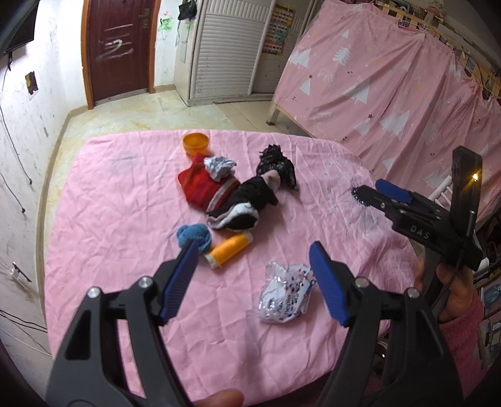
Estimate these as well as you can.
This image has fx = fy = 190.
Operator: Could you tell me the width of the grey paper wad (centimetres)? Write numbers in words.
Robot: Three centimetres.
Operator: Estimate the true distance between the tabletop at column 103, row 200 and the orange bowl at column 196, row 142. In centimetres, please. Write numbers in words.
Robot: Seventeen centimetres.
